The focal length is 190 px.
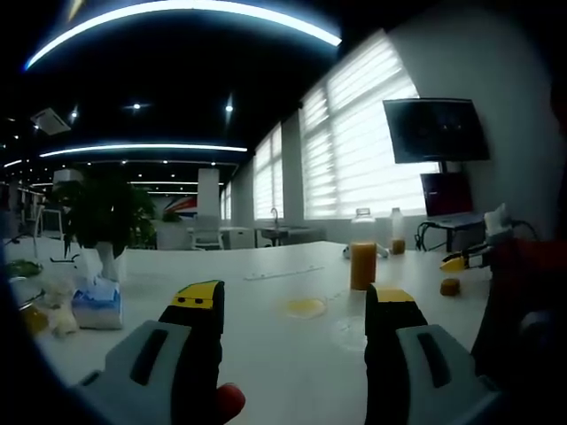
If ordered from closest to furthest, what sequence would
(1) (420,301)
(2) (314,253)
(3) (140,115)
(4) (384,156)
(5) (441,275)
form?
(1) (420,301) → (5) (441,275) → (2) (314,253) → (4) (384,156) → (3) (140,115)

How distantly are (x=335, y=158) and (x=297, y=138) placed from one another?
946 mm

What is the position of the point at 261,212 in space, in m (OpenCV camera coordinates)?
(-0.598, 0.154, 3.998)

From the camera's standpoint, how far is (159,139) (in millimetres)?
3166

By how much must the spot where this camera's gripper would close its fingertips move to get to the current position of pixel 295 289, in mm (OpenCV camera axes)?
(19, 190, 373)

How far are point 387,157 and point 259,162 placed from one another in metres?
3.34

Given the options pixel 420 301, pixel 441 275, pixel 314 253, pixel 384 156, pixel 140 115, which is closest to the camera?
pixel 420 301

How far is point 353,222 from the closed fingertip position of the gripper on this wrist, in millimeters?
364

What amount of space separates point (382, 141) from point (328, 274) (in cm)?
131.8

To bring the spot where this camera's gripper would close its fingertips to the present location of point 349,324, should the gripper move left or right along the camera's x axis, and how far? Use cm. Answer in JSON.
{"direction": "right", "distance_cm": 11.6}

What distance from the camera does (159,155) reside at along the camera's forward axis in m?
3.75

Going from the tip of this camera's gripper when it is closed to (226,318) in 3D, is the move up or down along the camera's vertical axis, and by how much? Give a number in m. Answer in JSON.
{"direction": "down", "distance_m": 0.187}

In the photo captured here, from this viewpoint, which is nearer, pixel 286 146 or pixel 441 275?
pixel 441 275

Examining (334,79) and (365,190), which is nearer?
(365,190)

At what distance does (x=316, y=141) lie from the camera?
7.447 ft

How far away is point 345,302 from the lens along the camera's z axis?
1.255 feet

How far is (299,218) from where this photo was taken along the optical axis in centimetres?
259.0

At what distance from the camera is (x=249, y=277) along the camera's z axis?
61.5 cm

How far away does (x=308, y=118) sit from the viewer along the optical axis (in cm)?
243.9

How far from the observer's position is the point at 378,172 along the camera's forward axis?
1.47 meters

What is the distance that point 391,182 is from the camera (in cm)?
135.5

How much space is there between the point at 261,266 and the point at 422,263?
65.8 centimetres

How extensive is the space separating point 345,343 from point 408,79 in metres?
1.76

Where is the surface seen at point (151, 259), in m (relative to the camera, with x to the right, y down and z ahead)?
(-0.739, 0.294, 0.767)

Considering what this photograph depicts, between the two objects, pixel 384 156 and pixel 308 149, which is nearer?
pixel 384 156

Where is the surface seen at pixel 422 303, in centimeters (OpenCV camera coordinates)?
(28.7, 21.3, 28.8)

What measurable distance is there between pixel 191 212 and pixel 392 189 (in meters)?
4.77
